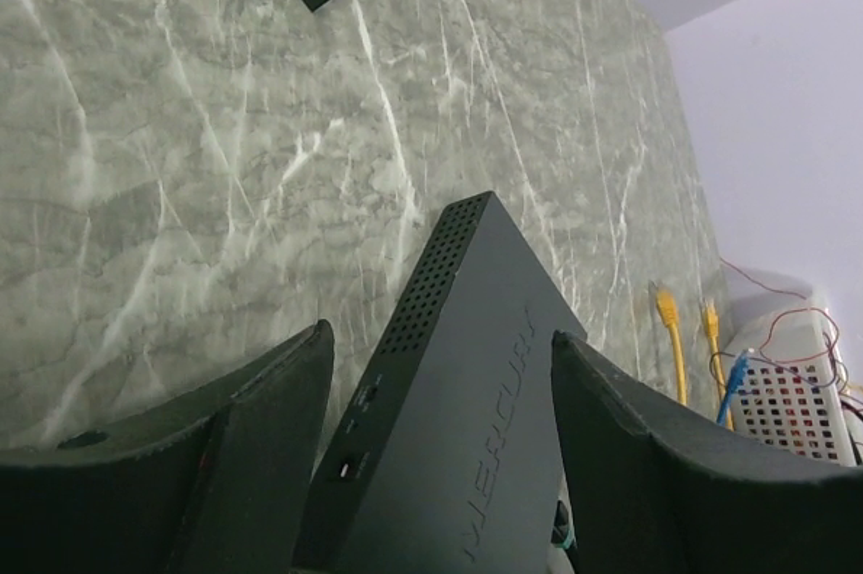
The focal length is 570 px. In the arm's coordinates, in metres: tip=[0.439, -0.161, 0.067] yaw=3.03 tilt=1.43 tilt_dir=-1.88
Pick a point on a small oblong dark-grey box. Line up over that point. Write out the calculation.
Small oblong dark-grey box: at (464, 460)
Where the gripper would land: (311, 372)
Gap right in the image ~ 0.049 m
Gap up in the image ~ -0.024 m
Image right, in the arm's axes = (cos(yaw), sin(yaw)) = (cos(3.03), sin(3.03)) = (-0.994, 0.111)
Image up, in the arm's axes = (-sin(yaw), cos(yaw)) = (-0.111, -0.994)
Move = gap right * image right + gap up * image up = 0.049 * (-0.994, 0.111) + (-0.024) * (-0.111, -0.994) = (-0.046, 0.029) m
Goal = tip + move = (0.439, -0.161) + (-0.046, 0.029) = (0.393, -0.132) m
Distance to move = sqrt((-0.046)**2 + 0.029**2) = 0.054 m
Lined up before moving (within 0.02 m)? 0.054 >= 0.02, so no
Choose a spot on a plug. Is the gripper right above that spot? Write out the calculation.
Plug: at (663, 302)
Where the gripper would land: (311, 372)
Gap right in the image ~ 0.323 m
Gap up in the image ~ 0.130 m
Image right, in the arm's axes = (cos(yaw), sin(yaw)) = (cos(3.03), sin(3.03)) = (-0.994, 0.111)
Image up, in the arm's axes = (-sin(yaw), cos(yaw)) = (-0.111, -0.994)
Move = gap right * image right + gap up * image up = 0.323 * (-0.994, 0.111) + 0.130 * (-0.111, -0.994) = (-0.335, -0.093) m
Goal = tip + move = (0.439, -0.161) + (-0.335, -0.093) = (0.104, -0.254) m
Distance to move = sqrt((-0.335)**2 + (-0.093)**2) = 0.348 m
Lined up (within 0.02 m)? 0.348 >= 0.02, so no
